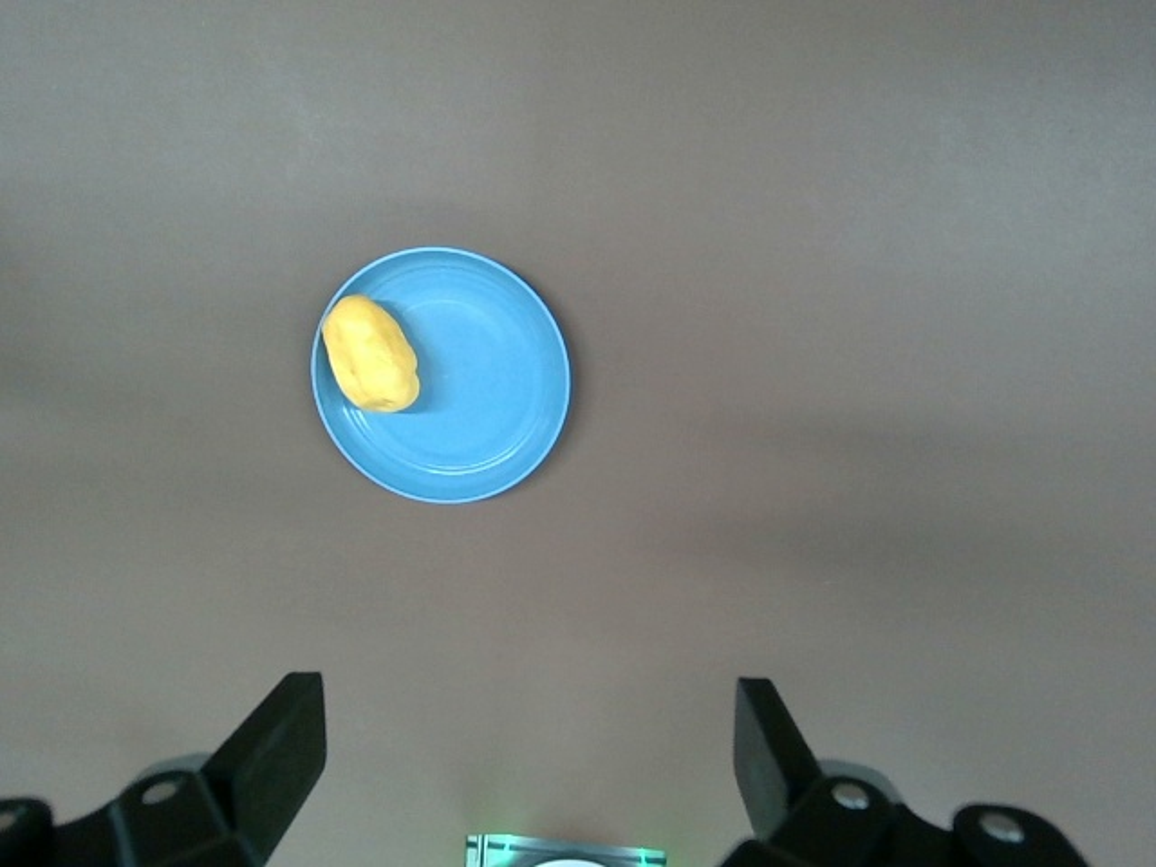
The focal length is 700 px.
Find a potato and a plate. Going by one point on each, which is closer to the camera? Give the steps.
Potato: pixel (371, 351), depth ~ 49.9 cm
Plate: pixel (479, 391), depth ~ 55.3 cm
Depths: 49.9 < 55.3
Closer: potato
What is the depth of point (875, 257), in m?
0.523
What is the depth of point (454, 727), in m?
0.647
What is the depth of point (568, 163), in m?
0.510
